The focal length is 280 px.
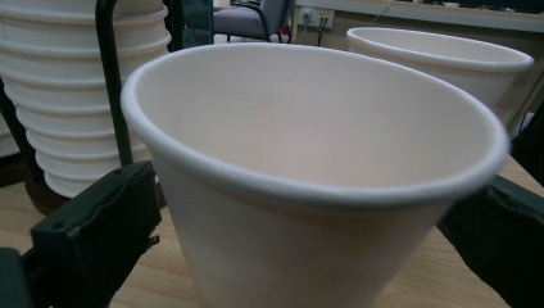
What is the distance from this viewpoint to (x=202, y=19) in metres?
1.826

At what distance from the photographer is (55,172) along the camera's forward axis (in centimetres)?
15.7

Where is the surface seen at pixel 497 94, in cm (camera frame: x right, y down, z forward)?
(10.4, -2.7, 12.7)

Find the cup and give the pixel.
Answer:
(308, 186)

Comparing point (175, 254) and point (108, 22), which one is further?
point (175, 254)

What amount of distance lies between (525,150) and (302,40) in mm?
1097

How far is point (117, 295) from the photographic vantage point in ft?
0.432

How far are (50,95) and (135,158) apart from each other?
0.049m

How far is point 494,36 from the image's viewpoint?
1.277 meters

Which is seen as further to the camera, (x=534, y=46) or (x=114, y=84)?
(x=534, y=46)

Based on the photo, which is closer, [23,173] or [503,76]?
[503,76]

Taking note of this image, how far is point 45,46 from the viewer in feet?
0.390

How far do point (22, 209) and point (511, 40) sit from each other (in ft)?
5.770

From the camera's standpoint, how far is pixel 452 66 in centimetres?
11.5

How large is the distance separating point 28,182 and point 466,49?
0.937 feet

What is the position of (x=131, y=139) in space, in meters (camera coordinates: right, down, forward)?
(-0.076, -0.008, 0.151)

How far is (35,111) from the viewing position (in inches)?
5.41

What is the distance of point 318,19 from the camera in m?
1.384
